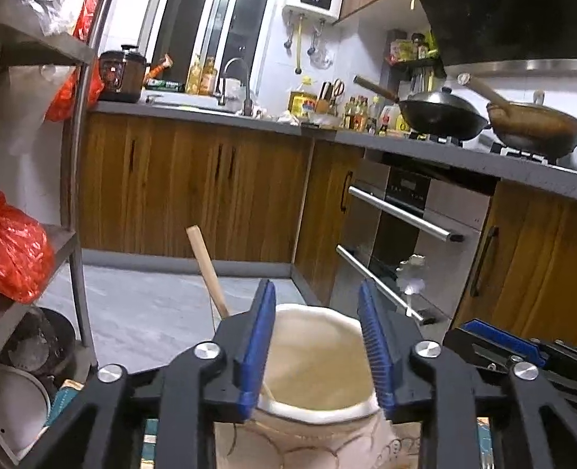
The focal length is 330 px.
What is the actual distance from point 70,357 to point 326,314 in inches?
32.05

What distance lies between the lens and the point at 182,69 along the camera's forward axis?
182.7 centimetres

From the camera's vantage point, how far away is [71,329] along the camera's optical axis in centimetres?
70.7

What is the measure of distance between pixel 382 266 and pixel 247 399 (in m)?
0.907

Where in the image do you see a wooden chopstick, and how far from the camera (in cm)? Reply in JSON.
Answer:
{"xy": [207, 270], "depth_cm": 14.0}

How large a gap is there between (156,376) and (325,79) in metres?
2.132

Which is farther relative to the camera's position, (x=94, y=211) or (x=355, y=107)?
(x=355, y=107)

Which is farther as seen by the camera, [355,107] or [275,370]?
[355,107]

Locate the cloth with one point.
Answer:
(486, 437)

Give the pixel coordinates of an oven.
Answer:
(397, 228)

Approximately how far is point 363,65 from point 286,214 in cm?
103.1

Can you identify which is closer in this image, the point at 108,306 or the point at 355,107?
the point at 108,306

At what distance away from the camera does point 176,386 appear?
0.070 metres

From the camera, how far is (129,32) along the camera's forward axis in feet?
4.714

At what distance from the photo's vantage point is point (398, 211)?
0.802 m

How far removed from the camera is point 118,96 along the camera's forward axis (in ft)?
4.249

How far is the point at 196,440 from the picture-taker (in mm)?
55

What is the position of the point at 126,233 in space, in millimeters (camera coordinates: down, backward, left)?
(6, -1421, 773)

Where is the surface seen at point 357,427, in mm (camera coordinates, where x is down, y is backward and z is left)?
(80, -115, -26)

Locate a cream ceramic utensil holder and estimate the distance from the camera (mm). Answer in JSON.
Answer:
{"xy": [307, 462], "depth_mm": 112}

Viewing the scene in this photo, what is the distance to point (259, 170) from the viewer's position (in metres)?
1.496
